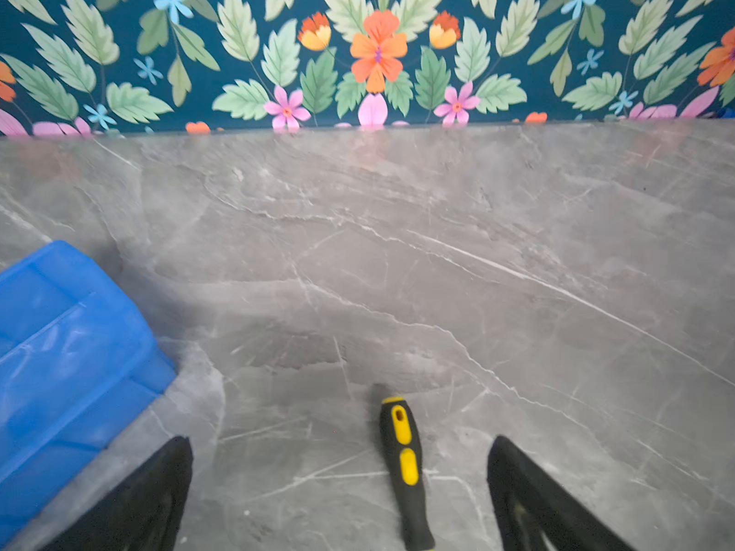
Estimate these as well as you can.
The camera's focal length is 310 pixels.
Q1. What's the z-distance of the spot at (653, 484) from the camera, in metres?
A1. about 0.232 m

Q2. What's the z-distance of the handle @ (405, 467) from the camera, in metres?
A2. about 0.201 m

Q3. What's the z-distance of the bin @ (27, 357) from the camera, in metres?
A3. about 0.230 m

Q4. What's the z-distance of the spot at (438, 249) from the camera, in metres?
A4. about 0.330 m

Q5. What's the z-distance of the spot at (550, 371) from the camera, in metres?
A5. about 0.269 m

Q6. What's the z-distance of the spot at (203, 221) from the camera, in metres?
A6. about 0.323 m

